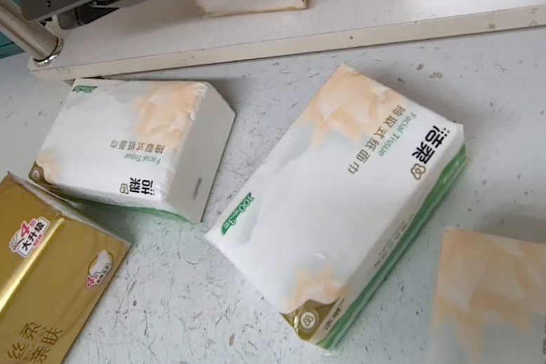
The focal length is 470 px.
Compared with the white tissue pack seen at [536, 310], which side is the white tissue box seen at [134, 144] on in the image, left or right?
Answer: left
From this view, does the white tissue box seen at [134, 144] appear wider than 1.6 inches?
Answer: yes
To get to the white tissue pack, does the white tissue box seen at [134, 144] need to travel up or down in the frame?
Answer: down
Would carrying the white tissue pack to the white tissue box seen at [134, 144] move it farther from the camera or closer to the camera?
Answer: farther
